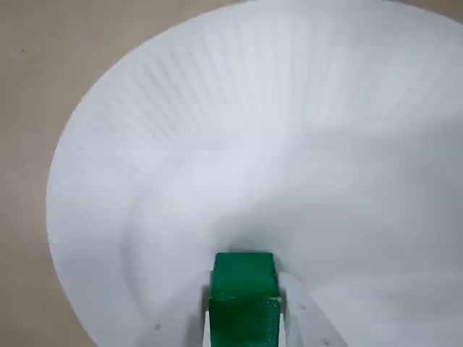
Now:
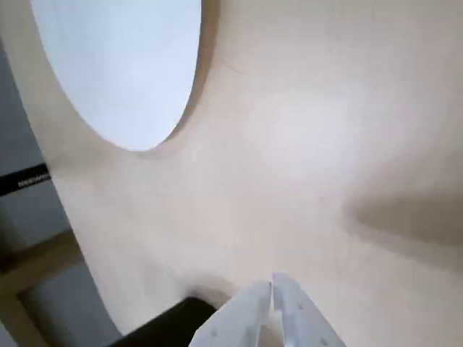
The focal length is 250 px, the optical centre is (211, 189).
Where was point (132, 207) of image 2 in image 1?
out of view
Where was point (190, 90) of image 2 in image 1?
out of view
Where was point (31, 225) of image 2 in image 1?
out of view
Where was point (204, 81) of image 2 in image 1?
out of view
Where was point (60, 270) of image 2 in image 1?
out of view
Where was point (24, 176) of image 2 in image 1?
out of view
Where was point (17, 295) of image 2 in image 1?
out of view
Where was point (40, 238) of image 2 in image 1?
out of view
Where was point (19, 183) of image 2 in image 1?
out of view
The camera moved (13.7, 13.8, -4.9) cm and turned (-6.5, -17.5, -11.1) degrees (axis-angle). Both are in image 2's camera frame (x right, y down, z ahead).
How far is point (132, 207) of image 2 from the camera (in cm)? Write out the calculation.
Match in image 1: out of view, so can't triangulate
Depth ≈ 16.2 cm
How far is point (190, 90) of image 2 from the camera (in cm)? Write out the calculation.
Match in image 1: out of view, so can't triangulate
Depth ≈ 9.3 cm
